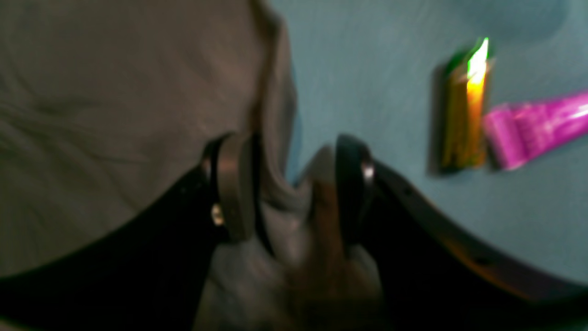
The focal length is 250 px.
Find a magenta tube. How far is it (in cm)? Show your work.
Position in the image: (529, 128)
Opposite edges: (531, 102), (554, 148)
Span in pixels = √((554 - 531)² + (148 - 102)²) = 51 px
Real span ≈ 2.1 cm
Depth = focal length × real span / span in pixels = 250 × 2.1 / 51 = 10.3 cm
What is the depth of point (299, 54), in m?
0.122
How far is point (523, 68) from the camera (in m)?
0.112
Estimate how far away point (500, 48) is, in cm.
11.3
